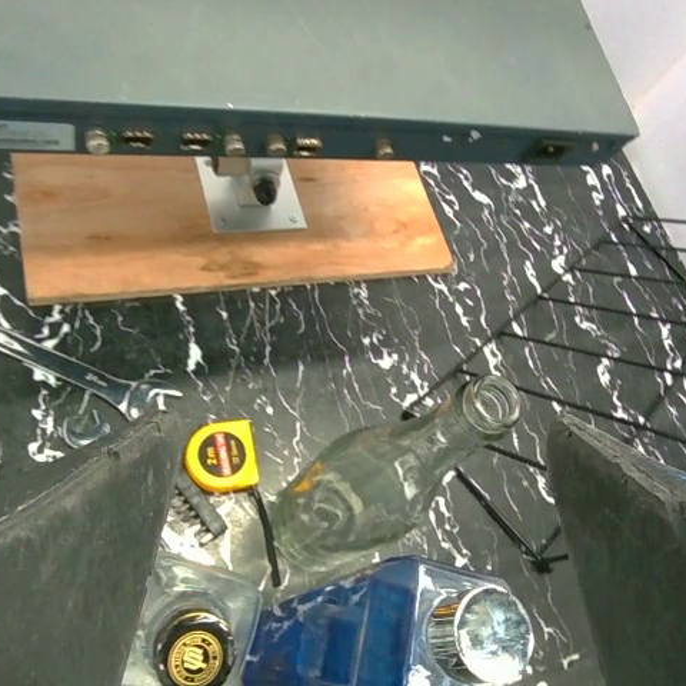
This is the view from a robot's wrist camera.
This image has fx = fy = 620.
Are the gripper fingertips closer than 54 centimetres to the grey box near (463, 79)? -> Yes
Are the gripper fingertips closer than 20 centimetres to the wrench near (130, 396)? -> No
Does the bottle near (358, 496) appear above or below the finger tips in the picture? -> Below
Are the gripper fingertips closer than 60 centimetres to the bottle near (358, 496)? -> Yes
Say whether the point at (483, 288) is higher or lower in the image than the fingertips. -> Higher
